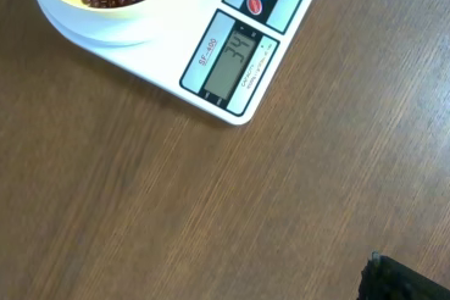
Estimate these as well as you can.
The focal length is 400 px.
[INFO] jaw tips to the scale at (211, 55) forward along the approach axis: 23 cm.
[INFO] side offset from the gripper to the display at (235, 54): 4 cm right.
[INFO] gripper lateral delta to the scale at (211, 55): 2 cm right.
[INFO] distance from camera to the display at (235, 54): 31 cm.
